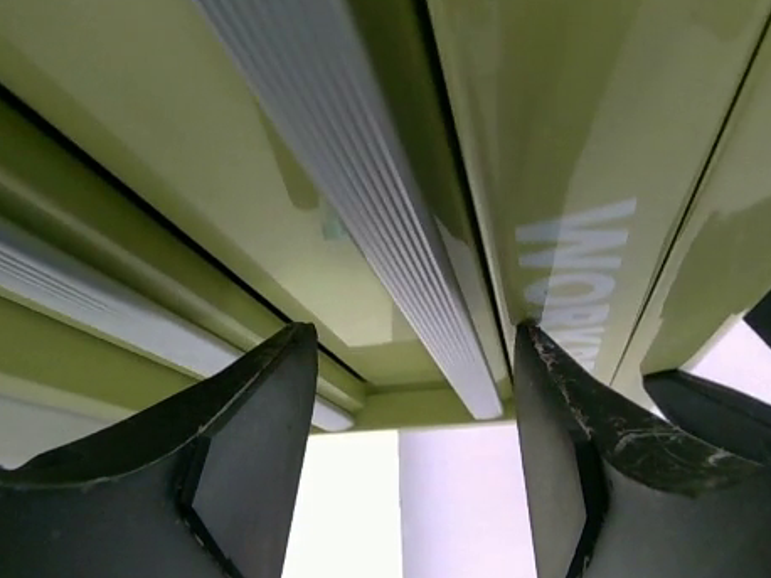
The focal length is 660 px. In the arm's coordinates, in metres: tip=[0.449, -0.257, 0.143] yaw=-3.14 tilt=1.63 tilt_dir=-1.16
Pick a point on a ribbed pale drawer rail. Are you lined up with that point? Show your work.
Ribbed pale drawer rail: at (315, 105)
Where the gripper would land if lowered vertically: (411, 338)
Offset right in the image ≈ -0.066 m
Offset up in the image ≈ -0.055 m (measured in the arm's xy plane; from this camera angle, the point appears above the landing spot)
Image right, in the arm's axes = (cos(yaw), sin(yaw)) = (cos(-3.14), sin(-3.14)) = (-1.000, -0.002)
Image up, in the arm's axes = (-sin(yaw), cos(yaw)) = (0.002, -1.000)
Move = offset right * image right + offset up * image up = -0.066 * (-1.000, -0.002) + (-0.055) * (0.002, -1.000) = (0.066, 0.055) m
New position = tip + move = (0.449, -0.257) + (0.066, 0.055) = (0.515, -0.202) m
Distance to move = sqrt(0.066^2 + 0.055^2) = 0.086 m
Lined up (within 0.02 m)? 0.086 >= 0.02, so no
